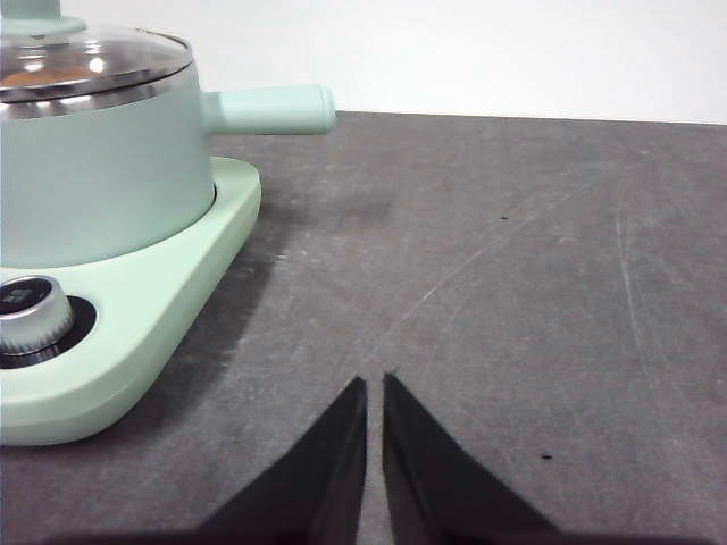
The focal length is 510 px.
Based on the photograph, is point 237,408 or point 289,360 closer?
point 237,408

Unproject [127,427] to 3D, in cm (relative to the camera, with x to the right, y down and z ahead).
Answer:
(-12.2, 7.8, 25.6)

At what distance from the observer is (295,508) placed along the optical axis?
7.1cm

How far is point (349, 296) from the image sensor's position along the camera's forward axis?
34.8 cm

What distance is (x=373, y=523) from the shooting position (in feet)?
0.709

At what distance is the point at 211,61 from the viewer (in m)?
0.688

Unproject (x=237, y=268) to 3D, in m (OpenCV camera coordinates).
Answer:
(-0.099, -0.002, 0.375)

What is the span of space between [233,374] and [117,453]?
0.222 feet

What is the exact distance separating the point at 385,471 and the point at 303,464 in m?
0.038

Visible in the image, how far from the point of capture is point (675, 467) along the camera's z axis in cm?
24.1

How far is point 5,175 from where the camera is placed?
245mm

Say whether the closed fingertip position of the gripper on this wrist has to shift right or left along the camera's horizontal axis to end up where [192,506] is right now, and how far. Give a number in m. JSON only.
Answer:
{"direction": "left", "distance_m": 0.078}

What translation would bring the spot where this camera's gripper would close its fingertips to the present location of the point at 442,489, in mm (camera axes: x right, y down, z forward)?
(9, 2, -48)

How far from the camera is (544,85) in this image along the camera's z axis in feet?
2.155

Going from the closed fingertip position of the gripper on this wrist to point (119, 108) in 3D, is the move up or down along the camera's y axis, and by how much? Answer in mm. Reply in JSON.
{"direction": "up", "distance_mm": 109}

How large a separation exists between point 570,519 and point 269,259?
259 millimetres

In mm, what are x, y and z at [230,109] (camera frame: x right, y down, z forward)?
(-89, -101, 320)

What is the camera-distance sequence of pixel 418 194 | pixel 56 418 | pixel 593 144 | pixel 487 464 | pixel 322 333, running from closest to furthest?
pixel 56 418
pixel 487 464
pixel 322 333
pixel 418 194
pixel 593 144

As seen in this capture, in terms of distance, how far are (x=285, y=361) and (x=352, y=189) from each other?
9.38 inches

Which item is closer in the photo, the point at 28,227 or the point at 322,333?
the point at 28,227

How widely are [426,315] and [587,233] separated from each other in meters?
0.180

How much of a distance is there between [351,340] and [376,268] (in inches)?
3.17

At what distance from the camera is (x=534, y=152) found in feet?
1.896

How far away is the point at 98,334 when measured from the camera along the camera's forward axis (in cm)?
23.1

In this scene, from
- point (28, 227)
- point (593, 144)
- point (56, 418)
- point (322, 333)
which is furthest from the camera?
point (593, 144)

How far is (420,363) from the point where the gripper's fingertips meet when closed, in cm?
17.6

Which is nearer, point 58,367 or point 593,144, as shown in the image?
point 58,367
